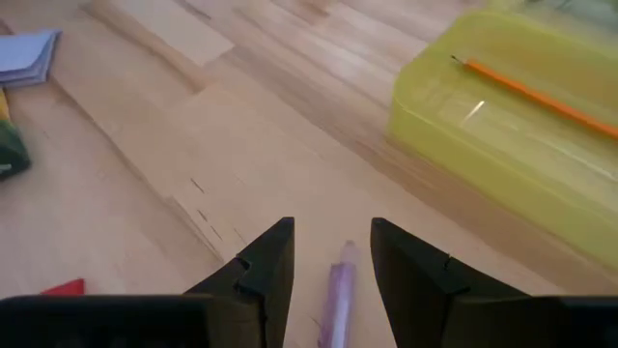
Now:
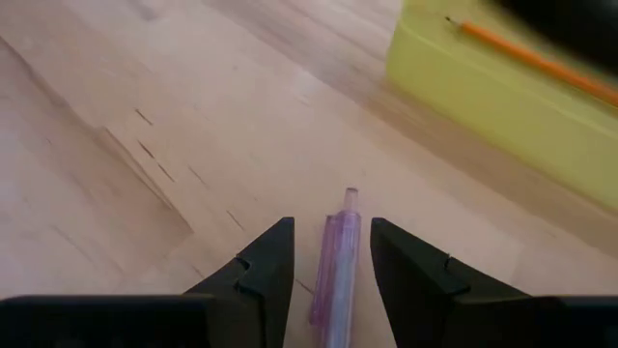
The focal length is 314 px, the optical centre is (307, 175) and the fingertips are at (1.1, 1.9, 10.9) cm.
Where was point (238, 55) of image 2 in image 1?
[266, 120]
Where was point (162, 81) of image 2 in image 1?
[209, 152]
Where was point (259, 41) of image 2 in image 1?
[282, 103]
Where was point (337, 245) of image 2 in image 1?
[337, 291]
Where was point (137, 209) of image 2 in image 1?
[198, 262]
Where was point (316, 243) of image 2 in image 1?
[322, 288]
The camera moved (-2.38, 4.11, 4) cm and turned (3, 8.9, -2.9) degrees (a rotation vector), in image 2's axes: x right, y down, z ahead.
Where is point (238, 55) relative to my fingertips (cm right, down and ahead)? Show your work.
Same point in image 1: (266, 120)
Lens distortion: small
With the camera's turn undone = (266, 120) rotated by (-3, -8.9, 2.9) degrees = (218, 132)
Parallax in y = 132 − 55 = 77 px
Pixels from centre = 132 − 175 = -43 px
Depth = (focal length × move down − pixels from centre × move ahead) / parallax = (314 × 4.11 − (-43) × 4) / 77 = (1290.54 − (-172)) / 77 = 1462.54 / 77 = 19.0 cm
Right of the camera = (x − centre x) × depth / focal length = (238 − 307) × 19.0 / 314 = -4.2 cm
Down from the camera = (y − centre y) × depth / focal length = (55 − 175) × 19.0 / 314 = -7.3 cm
Offset = (right, down, depth) − fingertips = (-4.2, -7.3, 19.0) − (1.1, 1.9, 10.9) = (-5.3, -9.2, 8.1) cm
Between the fingers? no
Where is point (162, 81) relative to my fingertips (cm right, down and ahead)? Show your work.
Same point in image 1: (209, 152)
Lens distortion: small
With the camera's turn undone = (209, 152) rotated by (-3, -8.9, 2.9) degrees = (154, 161)
Parallax in y = 161 − 81 = 80 px
Pixels from centre = 161 − 175 = -14 px
Depth = (focal length × move down − pixels from centre × move ahead) / parallax = (314 × 4.11 − (-14) × 4) / 80 = (1290.54 − (-56)) / 80 = 1346.54 / 80 = 16.8 cm
Right of the camera = (x − centre x) × depth / focal length = (162 − 307) × 16.8 / 314 = -7.8 cm
Down from the camera = (y − centre y) × depth / focal length = (81 − 175) × 16.8 / 314 = -5.0 cm
Offset = (right, down, depth) − fingertips = (-7.8, -5.0, 16.8) − (1.1, 1.9, 10.9) = (-8.9, -6.9, 5.9) cm
Between the fingers? no
